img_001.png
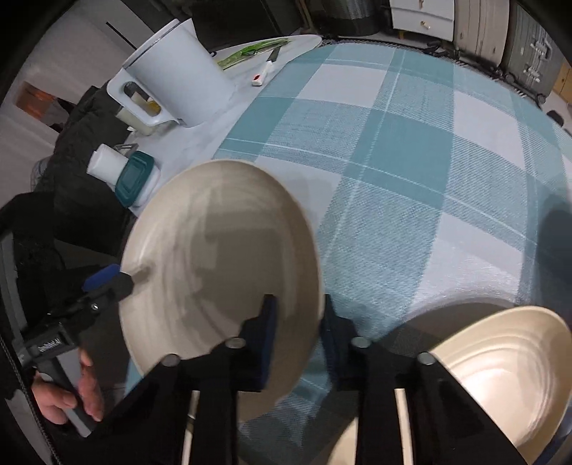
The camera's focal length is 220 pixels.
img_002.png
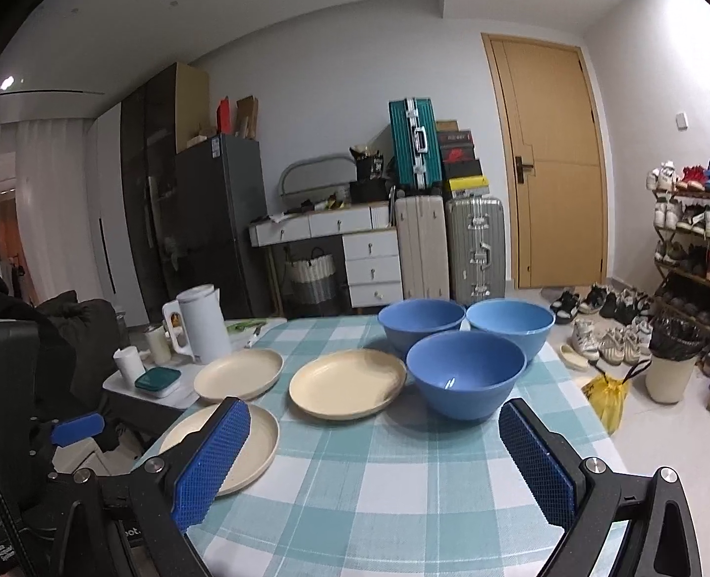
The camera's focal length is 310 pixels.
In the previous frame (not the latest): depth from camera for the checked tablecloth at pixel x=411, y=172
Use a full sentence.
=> The camera's distance to the checked tablecloth at pixel x=411, y=172 comes out to 132mm.
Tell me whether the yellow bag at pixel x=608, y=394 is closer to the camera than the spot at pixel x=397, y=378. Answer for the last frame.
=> No
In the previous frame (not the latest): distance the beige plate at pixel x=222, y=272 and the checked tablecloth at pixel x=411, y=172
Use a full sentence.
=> Measured in 3D, the distance from the beige plate at pixel x=222, y=272 to the checked tablecloth at pixel x=411, y=172 is 154mm.
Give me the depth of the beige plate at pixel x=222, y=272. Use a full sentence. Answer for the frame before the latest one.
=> The beige plate at pixel x=222, y=272 sits 155mm from the camera.
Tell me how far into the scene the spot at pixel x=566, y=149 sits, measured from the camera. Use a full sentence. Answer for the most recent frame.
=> The depth of the spot at pixel x=566, y=149 is 1800mm.
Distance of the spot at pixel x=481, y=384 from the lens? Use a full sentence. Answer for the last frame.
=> The spot at pixel x=481, y=384 appears at a camera distance of 429mm.
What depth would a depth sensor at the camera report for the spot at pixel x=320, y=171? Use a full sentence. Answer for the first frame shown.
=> The distance between the lens and the spot at pixel x=320, y=171 is 153mm.
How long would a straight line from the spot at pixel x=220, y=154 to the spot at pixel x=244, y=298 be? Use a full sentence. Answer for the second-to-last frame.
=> The 3D distance between the spot at pixel x=220, y=154 and the spot at pixel x=244, y=298 comes to 139mm.
